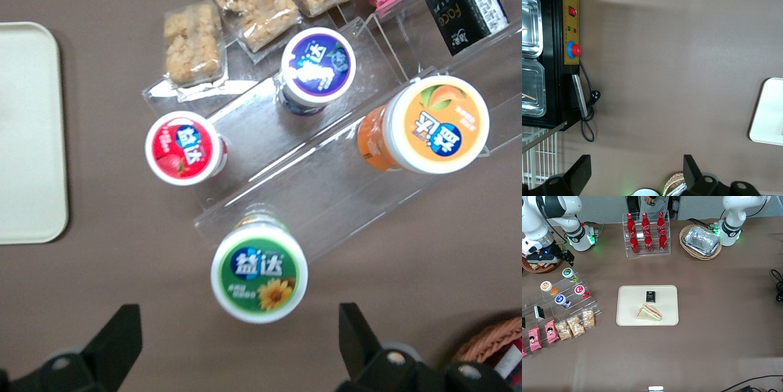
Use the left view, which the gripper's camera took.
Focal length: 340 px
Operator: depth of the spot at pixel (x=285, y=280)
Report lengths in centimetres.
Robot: 19.0 cm
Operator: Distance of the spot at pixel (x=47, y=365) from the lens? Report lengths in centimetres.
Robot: 9.7 cm
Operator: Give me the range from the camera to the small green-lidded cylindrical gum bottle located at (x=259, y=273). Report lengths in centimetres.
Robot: 18.9 cm
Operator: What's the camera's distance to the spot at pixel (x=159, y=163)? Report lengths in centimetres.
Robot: 24.9 cm
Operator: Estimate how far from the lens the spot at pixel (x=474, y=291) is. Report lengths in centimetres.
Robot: 42.1 cm
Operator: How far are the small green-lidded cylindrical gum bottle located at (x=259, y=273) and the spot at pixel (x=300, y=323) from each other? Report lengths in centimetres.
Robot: 26.9 cm
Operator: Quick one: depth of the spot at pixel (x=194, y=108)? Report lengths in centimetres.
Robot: 40.8 cm
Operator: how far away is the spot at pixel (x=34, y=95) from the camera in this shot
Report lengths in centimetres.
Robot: 41.7 cm
